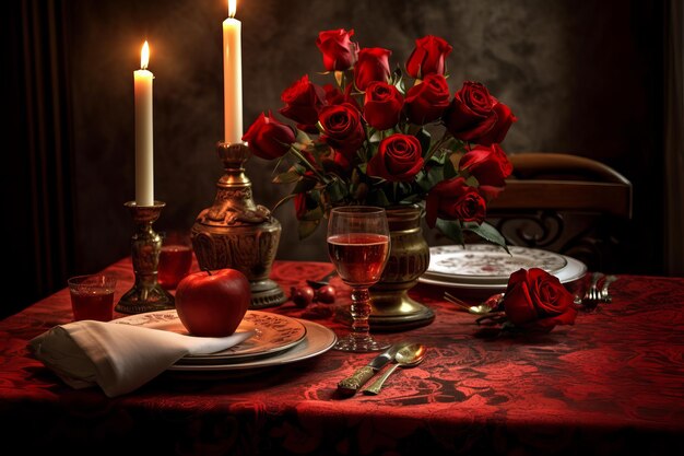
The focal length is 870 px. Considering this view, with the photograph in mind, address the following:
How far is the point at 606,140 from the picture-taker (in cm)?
321

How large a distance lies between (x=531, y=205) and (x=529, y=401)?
1.46 metres

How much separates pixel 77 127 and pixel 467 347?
2.00m

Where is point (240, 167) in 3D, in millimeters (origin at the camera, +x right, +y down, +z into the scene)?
(-177, -105, 1528)

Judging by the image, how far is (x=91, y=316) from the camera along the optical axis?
1.35 metres

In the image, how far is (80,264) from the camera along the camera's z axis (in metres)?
2.90

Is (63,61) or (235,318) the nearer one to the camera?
(235,318)

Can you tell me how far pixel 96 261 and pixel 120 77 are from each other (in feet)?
2.19

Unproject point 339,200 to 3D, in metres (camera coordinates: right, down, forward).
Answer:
(0.00, -0.04, 1.37)

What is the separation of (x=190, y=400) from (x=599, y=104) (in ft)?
8.41

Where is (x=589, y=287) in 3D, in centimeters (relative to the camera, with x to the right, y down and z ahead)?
(44, 10, 154)

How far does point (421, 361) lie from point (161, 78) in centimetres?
251

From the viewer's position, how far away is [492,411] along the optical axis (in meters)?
0.98

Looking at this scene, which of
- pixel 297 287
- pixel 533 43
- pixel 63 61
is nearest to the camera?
pixel 297 287

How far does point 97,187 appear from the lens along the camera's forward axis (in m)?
3.04

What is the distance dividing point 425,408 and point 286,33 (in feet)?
8.51

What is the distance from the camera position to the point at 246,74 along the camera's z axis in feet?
11.2

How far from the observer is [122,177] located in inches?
127

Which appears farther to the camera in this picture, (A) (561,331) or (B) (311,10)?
(B) (311,10)

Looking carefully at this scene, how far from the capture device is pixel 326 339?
1.19 metres

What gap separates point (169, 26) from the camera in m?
3.39

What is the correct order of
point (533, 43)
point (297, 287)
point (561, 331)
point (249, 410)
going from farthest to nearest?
point (533, 43) → point (297, 287) → point (561, 331) → point (249, 410)

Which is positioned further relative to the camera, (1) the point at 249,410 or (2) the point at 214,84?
(2) the point at 214,84
